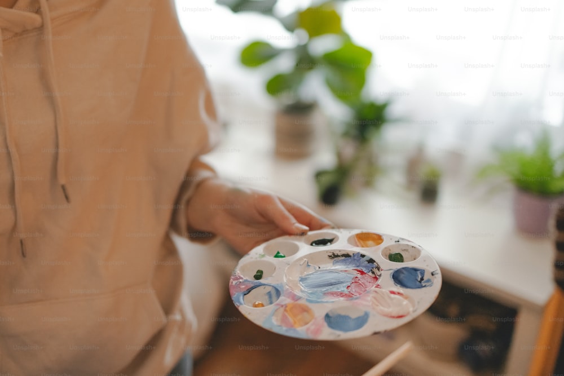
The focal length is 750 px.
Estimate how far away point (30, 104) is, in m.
0.63
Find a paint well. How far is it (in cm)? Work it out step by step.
Location: (332, 275)
Endpoints: (286, 279), (379, 271)
Span in the image = √((379 - 286)² + (279 - 271)²) = 93 px
Physical span ≈ 7.8 cm
Distance = focal length · physical span / span in the image = 750 · 7.8 / 93 = 62.9 cm
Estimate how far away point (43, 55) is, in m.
0.64
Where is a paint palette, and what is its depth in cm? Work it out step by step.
Location: (335, 284)
Endpoints: (229, 288), (440, 279)
Span in the image = √((440 - 229)² + (288 - 279)²) = 211 px
Physical span ≈ 17.0 cm
Distance = focal length · physical span / span in the image = 750 · 17.0 / 211 = 60.4 cm
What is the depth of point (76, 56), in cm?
64.9
